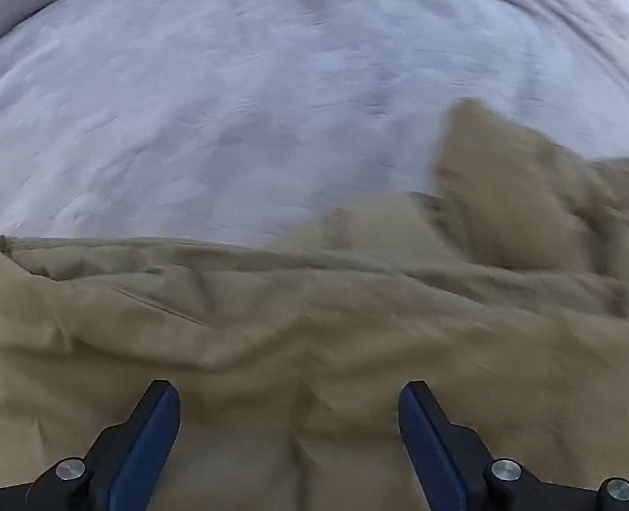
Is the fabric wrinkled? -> Yes, it is wrinkled.
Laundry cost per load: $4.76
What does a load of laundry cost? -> A load of laundry costs $4.76.
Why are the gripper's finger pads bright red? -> They aren't red; they're dark blue.
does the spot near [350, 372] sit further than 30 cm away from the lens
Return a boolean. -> false
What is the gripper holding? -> The gripper doesn't appear to be holding anything; its fingers are open over the cloth.
